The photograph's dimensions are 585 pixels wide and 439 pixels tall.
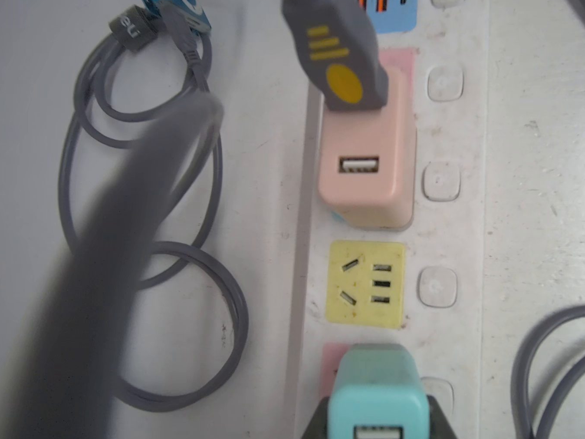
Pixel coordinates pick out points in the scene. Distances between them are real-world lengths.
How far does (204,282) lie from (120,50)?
0.170 meters

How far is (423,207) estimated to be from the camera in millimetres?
123

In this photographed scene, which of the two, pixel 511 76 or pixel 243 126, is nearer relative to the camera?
pixel 511 76

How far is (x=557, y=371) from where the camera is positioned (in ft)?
0.346

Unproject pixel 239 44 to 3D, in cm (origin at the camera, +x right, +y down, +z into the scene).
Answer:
(-3.0, -10.7, 21.3)

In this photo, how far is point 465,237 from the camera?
0.115 m

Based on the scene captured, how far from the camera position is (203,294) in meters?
0.195

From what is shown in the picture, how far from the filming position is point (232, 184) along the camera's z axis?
0.651 ft

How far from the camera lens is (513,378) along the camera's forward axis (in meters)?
0.113

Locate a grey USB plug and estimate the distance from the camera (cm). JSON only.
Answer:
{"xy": [337, 48], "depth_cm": 8.1}

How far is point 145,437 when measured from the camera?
0.198 m

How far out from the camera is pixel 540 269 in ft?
0.376

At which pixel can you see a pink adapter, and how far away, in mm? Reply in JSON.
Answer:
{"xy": [366, 170], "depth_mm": 100}

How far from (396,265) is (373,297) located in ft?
0.057

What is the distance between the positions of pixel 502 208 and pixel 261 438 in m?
0.174

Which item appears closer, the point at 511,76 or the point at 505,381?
the point at 505,381

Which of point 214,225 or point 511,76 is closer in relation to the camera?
point 511,76

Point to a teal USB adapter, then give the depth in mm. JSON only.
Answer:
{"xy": [376, 402], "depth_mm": 69}

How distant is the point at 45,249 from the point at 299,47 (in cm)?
25.7

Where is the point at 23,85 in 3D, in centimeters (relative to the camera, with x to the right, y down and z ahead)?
(-20.4, -9.7, 30.1)
